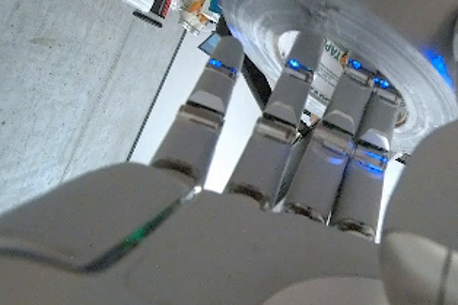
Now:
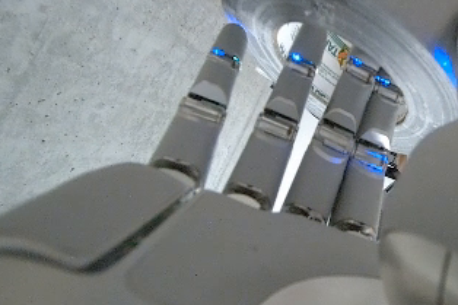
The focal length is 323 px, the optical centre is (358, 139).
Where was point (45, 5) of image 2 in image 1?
out of view
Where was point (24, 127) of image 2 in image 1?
out of view
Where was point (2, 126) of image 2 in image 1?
out of view
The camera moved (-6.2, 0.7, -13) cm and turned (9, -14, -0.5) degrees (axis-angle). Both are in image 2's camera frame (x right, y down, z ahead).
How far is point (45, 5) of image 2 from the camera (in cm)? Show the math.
In image 1: out of view, so can't triangulate
Estimated depth ≈ 46.4 cm
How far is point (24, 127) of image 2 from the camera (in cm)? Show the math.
In image 1: out of view, so can't triangulate
Estimated depth ≈ 51.5 cm
